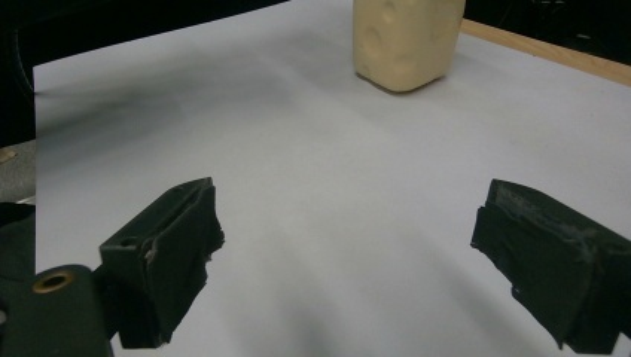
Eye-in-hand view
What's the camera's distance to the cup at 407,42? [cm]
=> 28.4
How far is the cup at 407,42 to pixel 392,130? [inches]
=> 3.1
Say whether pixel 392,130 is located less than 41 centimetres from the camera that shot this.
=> Yes.
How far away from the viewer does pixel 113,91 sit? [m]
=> 0.377
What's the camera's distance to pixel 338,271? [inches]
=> 7.4
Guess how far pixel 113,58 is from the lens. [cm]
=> 44.9
